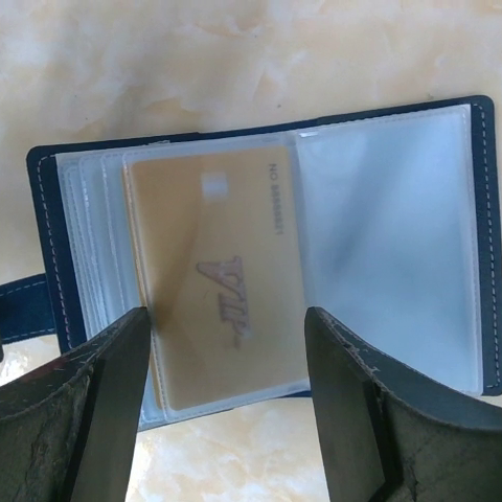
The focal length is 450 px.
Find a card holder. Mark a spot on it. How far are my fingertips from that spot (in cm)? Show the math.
Where the fingertips would meet: at (227, 316), depth ≈ 14.9 cm
Card holder: at (237, 227), depth ≈ 15.4 cm
Forward = object depth - fingertip depth = 15.4 - 14.9 = 0.5 cm
Right of the fingertips ≈ 0.3 cm
Down from the fingertips ≈ -2.9 cm
Straight-line distance = √(forward² + right² + down²) = √(0.5² + 0.3² + (-2.9)²) = 3.0 cm
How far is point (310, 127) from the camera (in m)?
0.16
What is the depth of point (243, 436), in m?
0.19
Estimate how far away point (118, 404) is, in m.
0.11
